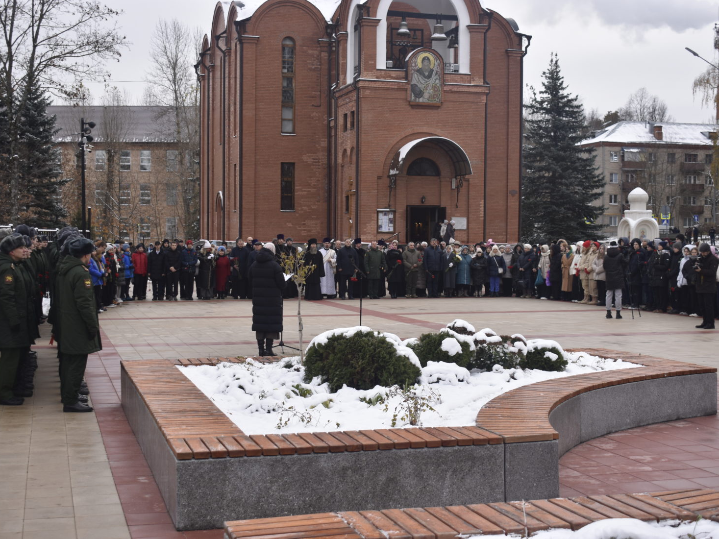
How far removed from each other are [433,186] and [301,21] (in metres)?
10.0

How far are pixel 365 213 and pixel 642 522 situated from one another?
33.7 metres

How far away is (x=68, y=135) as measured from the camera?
78.5 m

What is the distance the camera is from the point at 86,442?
24.6 feet

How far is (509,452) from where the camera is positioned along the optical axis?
564 cm

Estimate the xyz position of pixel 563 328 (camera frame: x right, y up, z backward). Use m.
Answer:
(4.18, -1.20, -17.68)

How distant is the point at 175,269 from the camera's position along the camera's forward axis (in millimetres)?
25306

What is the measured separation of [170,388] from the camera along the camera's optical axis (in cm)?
739

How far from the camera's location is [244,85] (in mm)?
39512

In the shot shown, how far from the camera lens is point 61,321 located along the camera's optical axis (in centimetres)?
874

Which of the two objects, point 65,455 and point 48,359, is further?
point 48,359

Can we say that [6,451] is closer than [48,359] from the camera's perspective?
Yes

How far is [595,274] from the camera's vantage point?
2394 centimetres

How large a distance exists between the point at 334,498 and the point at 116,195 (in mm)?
58375

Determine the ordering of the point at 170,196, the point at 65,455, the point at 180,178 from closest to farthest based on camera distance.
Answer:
the point at 65,455
the point at 180,178
the point at 170,196

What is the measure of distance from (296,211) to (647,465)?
34358 millimetres

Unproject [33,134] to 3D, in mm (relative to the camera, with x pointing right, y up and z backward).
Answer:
(-15139, 6295, -39851)

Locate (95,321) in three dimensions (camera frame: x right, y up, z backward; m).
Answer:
(-2.70, -0.53, -8.78)

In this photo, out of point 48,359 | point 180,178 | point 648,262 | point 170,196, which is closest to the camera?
point 48,359

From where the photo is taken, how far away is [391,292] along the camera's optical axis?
90.2 ft

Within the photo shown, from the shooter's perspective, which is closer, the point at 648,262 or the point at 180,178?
the point at 648,262

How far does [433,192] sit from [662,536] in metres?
35.3

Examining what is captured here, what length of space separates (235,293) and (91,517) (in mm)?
21322
